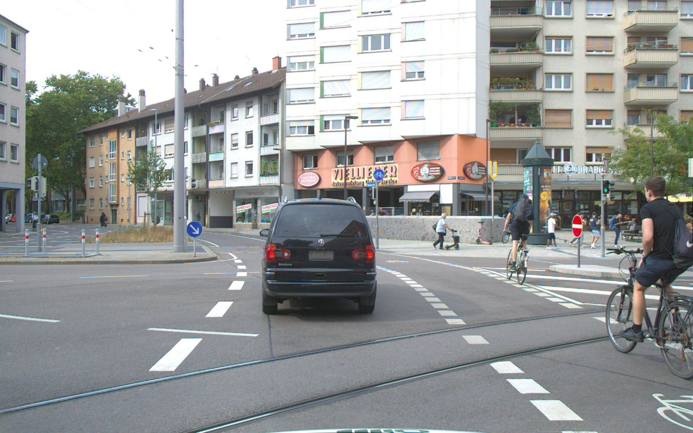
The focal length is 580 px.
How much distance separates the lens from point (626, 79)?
151 ft

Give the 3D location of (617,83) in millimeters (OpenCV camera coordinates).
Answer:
(20973, -9725, 46100)

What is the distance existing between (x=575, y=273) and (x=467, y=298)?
5573 millimetres

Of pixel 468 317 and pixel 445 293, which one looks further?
pixel 445 293

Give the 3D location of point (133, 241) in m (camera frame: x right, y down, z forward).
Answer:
(-11.63, 1.45, 30.96)

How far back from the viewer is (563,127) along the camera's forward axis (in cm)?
4558

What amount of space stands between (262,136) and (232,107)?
5921 millimetres

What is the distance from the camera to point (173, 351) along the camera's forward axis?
6.49 m

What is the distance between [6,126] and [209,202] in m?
21.6

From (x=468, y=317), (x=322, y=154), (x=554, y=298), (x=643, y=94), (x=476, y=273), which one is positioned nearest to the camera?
(x=468, y=317)

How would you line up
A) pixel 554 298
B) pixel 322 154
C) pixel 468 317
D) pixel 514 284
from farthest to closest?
pixel 322 154 → pixel 514 284 → pixel 554 298 → pixel 468 317

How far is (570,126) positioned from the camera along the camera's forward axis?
4610 centimetres

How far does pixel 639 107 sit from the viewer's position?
46.1 metres

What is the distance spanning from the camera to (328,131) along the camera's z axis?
49.2m

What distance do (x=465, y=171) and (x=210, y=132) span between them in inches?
1227

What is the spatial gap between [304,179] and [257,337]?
153 ft

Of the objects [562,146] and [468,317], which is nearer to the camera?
[468,317]

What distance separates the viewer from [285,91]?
2132 inches

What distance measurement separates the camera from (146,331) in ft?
24.5

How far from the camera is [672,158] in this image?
33.1 m

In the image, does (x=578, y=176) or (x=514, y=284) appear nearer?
(x=514, y=284)

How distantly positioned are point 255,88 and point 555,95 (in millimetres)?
27539

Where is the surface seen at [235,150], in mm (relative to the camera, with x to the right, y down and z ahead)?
(-11814, -6061, 59077)
